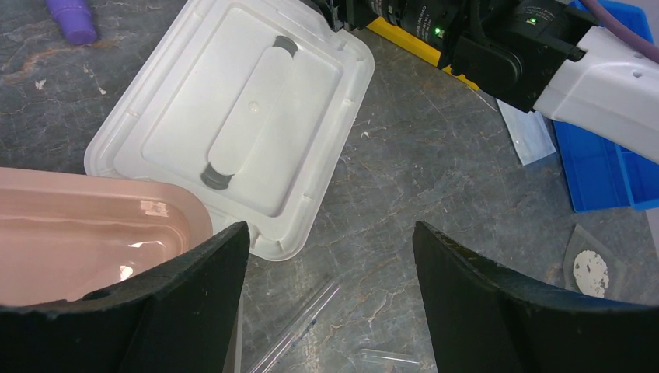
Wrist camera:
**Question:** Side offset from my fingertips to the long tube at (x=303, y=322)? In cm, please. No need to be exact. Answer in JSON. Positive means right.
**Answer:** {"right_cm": -3}

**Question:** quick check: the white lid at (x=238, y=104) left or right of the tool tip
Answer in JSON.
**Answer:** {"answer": "left"}

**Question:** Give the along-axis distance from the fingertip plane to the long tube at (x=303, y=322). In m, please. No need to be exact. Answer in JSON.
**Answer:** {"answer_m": 0.03}

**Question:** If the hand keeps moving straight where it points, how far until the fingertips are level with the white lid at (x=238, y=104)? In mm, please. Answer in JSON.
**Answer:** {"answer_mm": 224}

